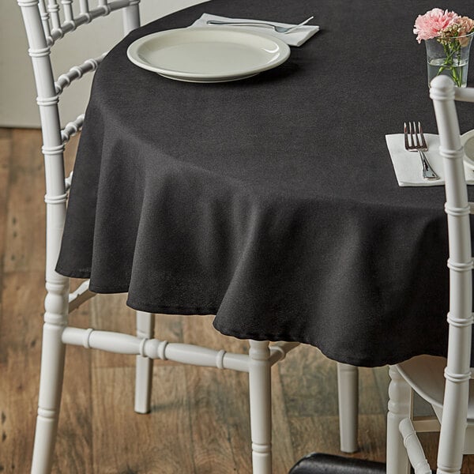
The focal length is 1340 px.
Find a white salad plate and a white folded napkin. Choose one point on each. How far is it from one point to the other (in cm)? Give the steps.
White salad plate: pixel (208, 54), depth ≈ 203.3 cm
White folded napkin: pixel (269, 31), depth ≈ 213.3 cm
Difference in the image plane ≈ 10.8 cm
Depth difference = 213.3 − 203.3 = 10.0 cm
Distance = √(difference in the image plane² + depth difference²) = √(10.8² + 10.0²) = 14.7 cm
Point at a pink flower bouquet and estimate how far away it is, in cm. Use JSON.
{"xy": [445, 43], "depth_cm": 183.6}
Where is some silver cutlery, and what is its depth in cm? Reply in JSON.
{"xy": [261, 24], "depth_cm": 216.1}
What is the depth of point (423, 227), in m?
1.622
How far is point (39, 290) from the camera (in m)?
2.794
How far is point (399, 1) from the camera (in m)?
2.304
